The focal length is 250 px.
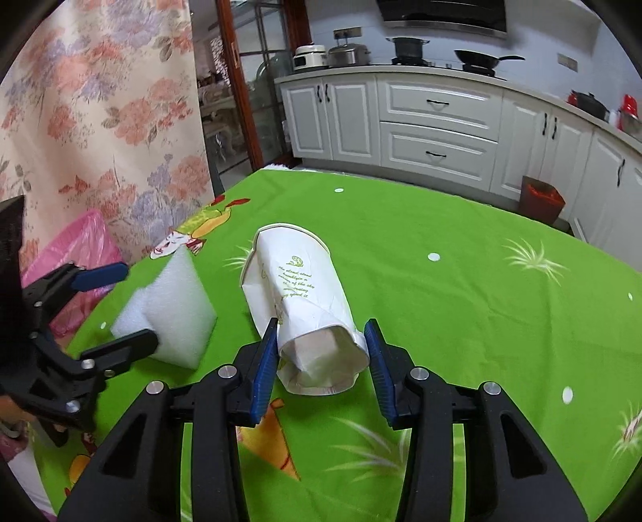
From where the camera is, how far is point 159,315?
11.3 cm

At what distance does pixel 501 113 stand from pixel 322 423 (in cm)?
148.0

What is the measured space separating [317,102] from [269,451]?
70.72 inches

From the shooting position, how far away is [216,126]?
1606 mm

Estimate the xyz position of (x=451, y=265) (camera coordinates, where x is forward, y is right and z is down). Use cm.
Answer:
(18.0, 10.3, 0.0)

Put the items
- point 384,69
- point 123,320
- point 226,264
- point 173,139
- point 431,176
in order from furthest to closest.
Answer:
point 431,176, point 384,69, point 173,139, point 226,264, point 123,320

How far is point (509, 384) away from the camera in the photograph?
10.4 centimetres

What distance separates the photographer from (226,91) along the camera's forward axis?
1.379 m

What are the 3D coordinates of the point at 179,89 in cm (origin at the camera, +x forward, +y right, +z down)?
(41.2, -35.1, -43.0)

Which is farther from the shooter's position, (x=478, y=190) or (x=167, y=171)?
(x=478, y=190)

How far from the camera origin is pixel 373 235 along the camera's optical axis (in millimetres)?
220

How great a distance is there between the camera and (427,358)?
0.430ft

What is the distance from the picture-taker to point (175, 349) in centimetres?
12.7

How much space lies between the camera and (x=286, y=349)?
3.77 inches

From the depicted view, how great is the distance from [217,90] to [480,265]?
2.002 metres

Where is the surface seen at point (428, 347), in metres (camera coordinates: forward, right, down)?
(0.136, 0.065, 0.050)

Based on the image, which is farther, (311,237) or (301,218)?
(301,218)

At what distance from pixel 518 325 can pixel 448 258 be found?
8.1 cm

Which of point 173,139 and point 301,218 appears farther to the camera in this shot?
point 173,139

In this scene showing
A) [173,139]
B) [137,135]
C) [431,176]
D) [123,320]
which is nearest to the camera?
[123,320]

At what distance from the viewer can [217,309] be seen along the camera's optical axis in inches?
7.18

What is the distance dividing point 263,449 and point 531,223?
12.55 inches

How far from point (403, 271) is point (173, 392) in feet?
0.552
